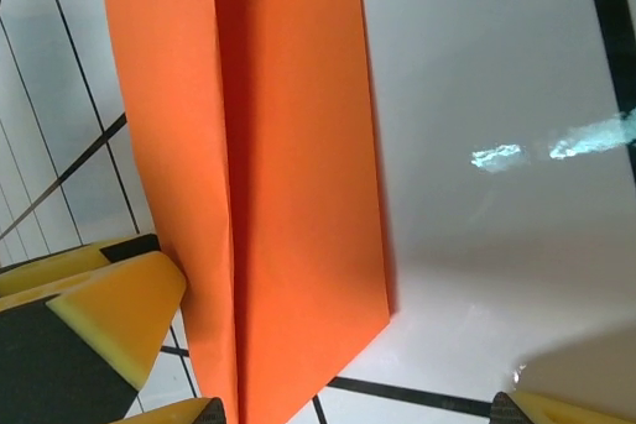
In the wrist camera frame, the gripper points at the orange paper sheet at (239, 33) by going up.
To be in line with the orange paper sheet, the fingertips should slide 2.8 centimeters to the left.
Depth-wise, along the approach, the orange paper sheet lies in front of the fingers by 5.6 centimeters.
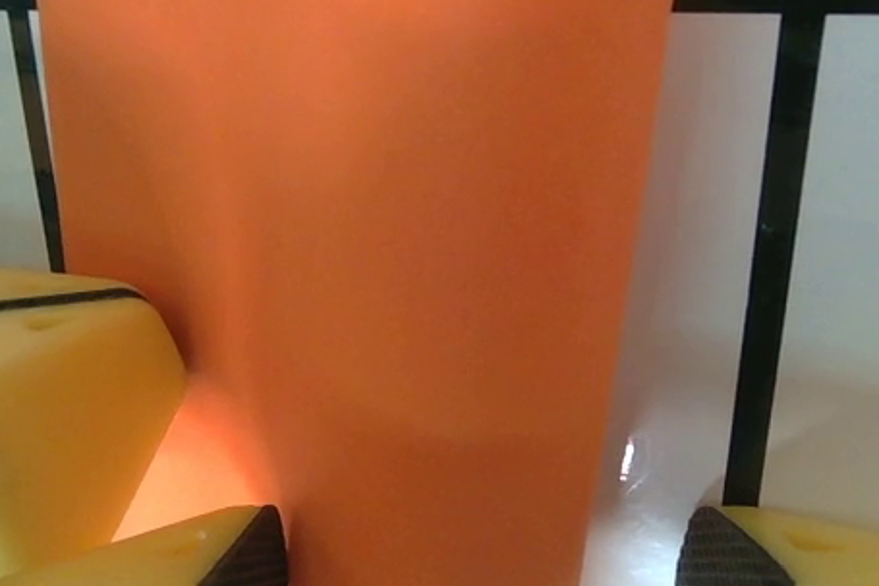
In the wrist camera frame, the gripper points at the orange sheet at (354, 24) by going up.
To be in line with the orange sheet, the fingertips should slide 1.5 centimeters to the left.
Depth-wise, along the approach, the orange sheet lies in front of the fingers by 1.4 centimeters.
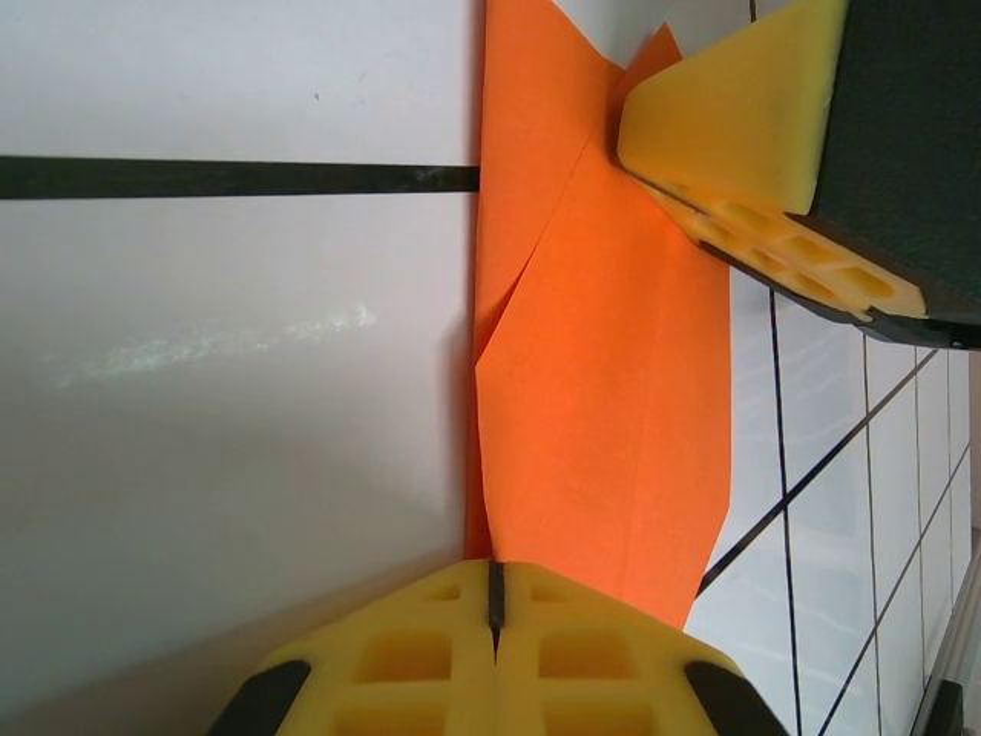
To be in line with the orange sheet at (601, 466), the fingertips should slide 2.1 centimeters to the right.
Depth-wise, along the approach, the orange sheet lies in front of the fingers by 3.0 centimeters.
